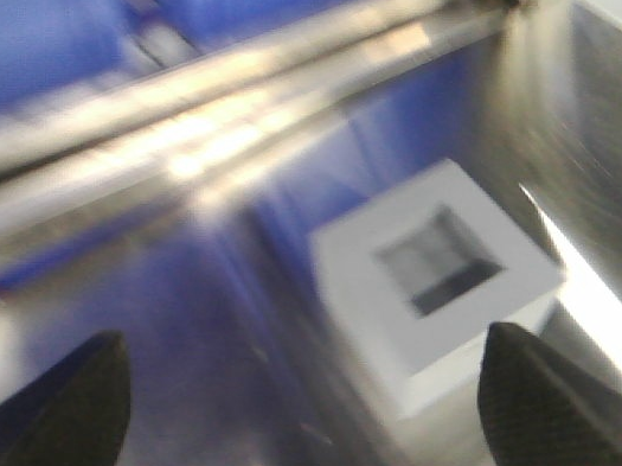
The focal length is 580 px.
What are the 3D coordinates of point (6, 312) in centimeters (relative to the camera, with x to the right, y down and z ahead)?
(-19.8, 5.2, 38.5)

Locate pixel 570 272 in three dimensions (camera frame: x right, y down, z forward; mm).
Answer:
(164, 25, 376)

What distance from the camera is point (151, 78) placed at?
42.2 centimetres

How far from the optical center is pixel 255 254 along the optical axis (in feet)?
1.293

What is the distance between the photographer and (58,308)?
15.12 inches

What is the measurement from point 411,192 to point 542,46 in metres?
0.255

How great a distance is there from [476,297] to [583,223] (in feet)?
0.518

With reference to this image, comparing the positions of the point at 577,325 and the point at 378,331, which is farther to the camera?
the point at 577,325

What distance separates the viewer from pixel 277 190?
421 mm

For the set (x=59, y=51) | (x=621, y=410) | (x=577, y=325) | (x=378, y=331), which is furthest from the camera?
(x=59, y=51)

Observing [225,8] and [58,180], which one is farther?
[225,8]

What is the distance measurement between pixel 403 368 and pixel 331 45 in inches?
11.63

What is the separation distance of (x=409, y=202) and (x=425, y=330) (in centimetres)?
7.5

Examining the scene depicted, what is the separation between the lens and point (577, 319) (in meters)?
0.358

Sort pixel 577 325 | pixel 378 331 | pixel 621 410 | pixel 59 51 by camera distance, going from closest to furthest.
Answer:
pixel 621 410 < pixel 378 331 < pixel 577 325 < pixel 59 51

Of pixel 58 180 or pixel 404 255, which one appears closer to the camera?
pixel 404 255

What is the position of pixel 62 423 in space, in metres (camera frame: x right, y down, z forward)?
(-0.038, 0.029, 0.090)

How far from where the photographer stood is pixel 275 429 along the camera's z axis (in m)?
0.332

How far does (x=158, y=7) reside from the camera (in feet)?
1.601

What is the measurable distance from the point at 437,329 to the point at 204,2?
0.311 metres

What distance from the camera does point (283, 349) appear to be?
35.6 centimetres

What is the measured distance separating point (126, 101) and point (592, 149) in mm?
335

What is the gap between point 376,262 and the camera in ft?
0.981
